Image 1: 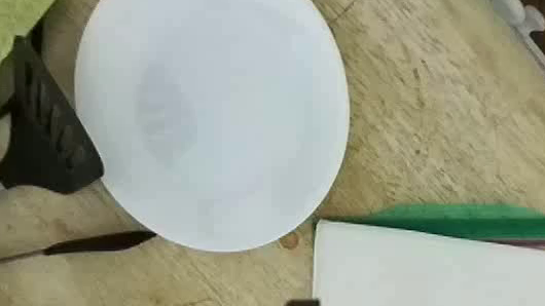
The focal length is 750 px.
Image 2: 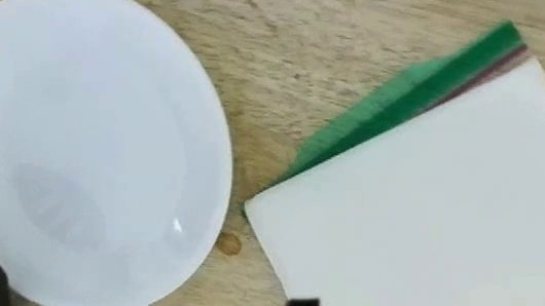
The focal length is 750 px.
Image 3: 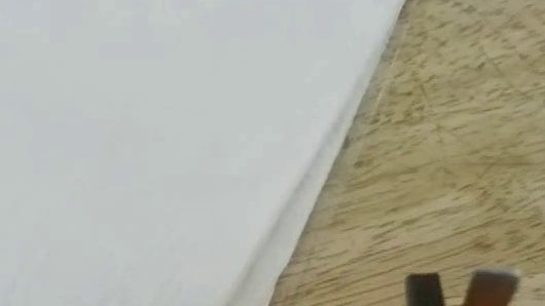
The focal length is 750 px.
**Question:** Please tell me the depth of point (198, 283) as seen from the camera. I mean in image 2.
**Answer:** I'd estimate 41.5 centimeters.

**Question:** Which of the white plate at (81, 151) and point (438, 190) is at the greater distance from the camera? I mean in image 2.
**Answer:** The white plate at (81, 151) sits farther back.

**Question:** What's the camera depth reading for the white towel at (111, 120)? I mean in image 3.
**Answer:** I'd say 25.6 centimeters.

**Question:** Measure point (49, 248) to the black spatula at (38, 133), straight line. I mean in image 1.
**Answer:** It's about 7.4 centimeters.

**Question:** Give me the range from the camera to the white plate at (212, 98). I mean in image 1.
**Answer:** About 45.5 centimeters from the camera.

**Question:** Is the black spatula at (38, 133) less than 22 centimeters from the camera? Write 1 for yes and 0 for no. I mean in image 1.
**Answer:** 0

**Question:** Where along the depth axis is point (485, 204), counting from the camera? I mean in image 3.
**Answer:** Around 24.4 centimeters.

